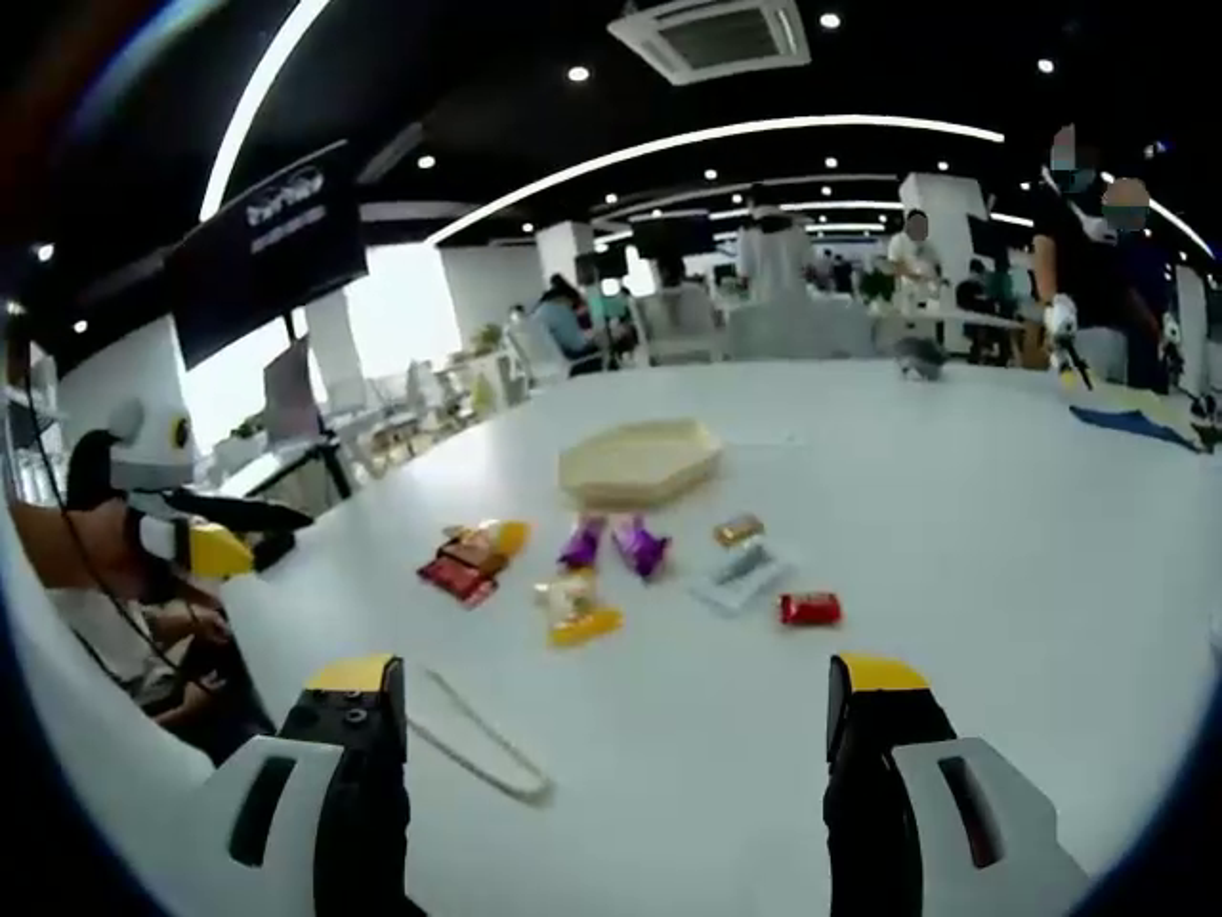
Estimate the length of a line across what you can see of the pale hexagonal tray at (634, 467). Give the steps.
True span ~ 18.7 cm
Opposite edges: (561, 475), (718, 455)
Span in the image = sqrt((718 - 561)**2 + (475 - 455)**2) = 158 px
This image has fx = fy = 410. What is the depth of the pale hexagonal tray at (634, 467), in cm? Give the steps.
Distance = focal length * true span / span in the image = 410 * 18.7 / 158 = 48.5 cm
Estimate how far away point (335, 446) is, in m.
0.789
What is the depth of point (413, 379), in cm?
314.8
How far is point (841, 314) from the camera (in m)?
1.059
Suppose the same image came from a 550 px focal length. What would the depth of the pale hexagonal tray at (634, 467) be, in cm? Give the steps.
Distance = focal length * true span / span in the image = 550 * 18.7 / 158 = 65.1 cm
